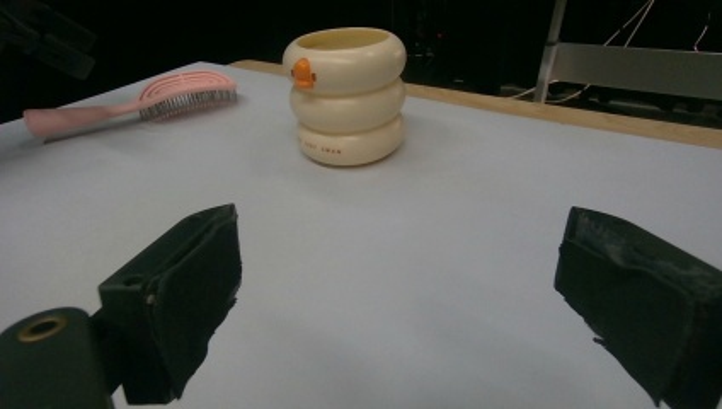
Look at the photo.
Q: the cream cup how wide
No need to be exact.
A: 95 mm
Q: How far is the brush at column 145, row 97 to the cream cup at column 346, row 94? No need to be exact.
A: 290 mm
